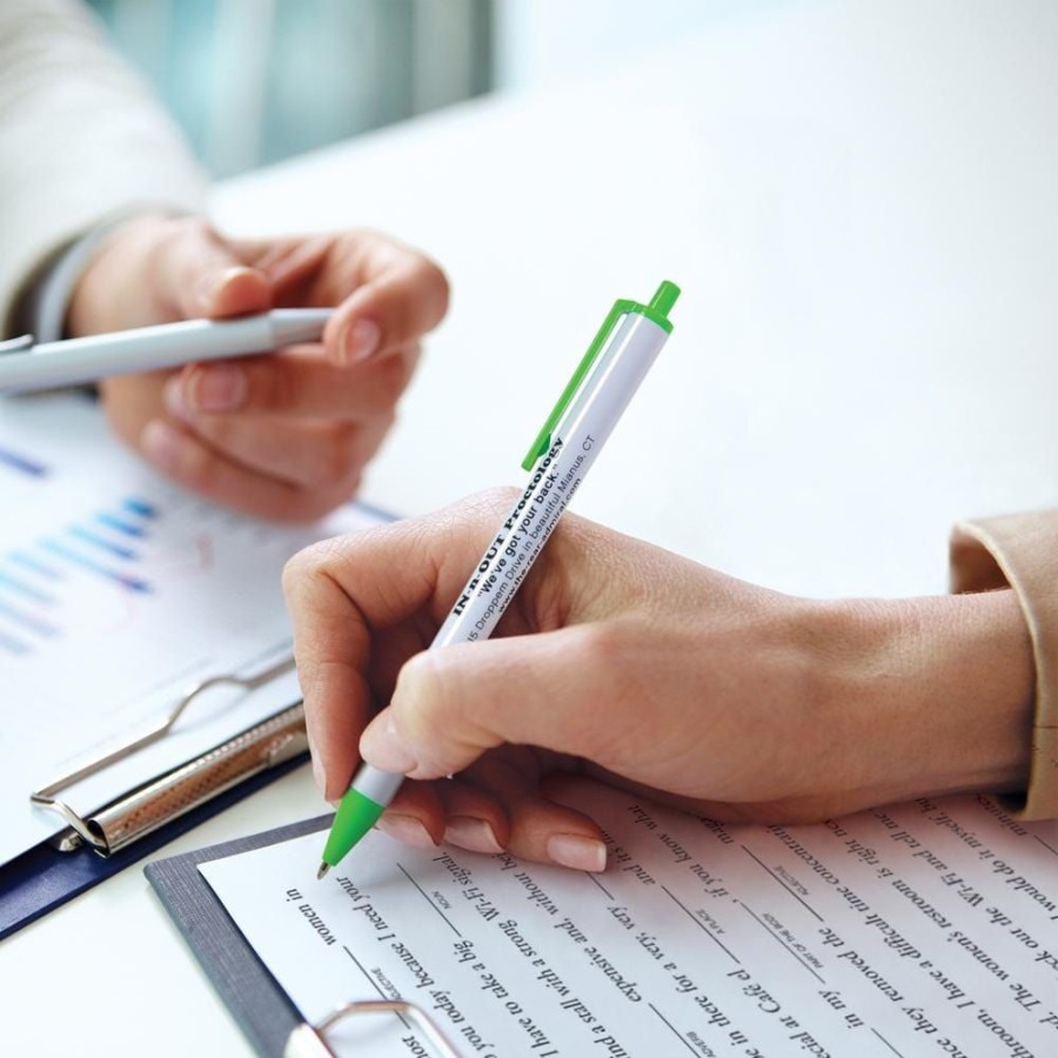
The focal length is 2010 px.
What's the end-to-end length of the pen at (533, 511) (centimeters)? Return JSON.
=> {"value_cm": 13.8}
If I'm looking through this camera, how far away is the pen at (533, 511) (centimeters)? Return JSON.
=> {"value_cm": 40.4}
